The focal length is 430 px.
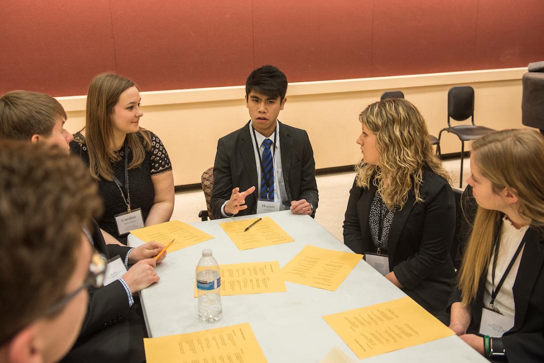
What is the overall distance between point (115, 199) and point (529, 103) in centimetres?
400

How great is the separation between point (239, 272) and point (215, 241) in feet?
1.21

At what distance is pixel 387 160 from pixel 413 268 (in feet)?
1.73

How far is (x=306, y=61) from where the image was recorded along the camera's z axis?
5629 millimetres

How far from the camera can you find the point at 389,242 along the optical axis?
2178mm

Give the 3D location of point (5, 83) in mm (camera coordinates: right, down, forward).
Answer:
(-2871, -1053, 4672)

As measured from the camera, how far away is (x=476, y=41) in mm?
6348

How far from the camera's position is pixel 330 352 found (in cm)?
125

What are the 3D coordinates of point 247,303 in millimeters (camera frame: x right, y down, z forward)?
(-88, 439, 1562)

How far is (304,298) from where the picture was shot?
1.58m

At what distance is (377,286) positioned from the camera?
166cm

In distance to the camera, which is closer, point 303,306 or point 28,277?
point 28,277

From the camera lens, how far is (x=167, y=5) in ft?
16.3

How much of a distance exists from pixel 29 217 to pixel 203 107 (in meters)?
4.79

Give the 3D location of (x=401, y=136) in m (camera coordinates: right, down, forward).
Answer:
(0.63, -0.22, 2.11)

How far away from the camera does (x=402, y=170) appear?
2.08 metres

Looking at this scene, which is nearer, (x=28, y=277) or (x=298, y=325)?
(x=28, y=277)

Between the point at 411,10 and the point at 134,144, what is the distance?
15.5ft

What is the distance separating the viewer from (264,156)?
9.39ft

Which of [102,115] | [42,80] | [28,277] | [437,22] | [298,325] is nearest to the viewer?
[28,277]

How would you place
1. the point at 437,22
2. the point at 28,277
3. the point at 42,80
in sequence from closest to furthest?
the point at 28,277 < the point at 42,80 < the point at 437,22

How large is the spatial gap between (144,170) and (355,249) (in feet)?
4.63

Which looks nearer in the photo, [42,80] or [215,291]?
[215,291]
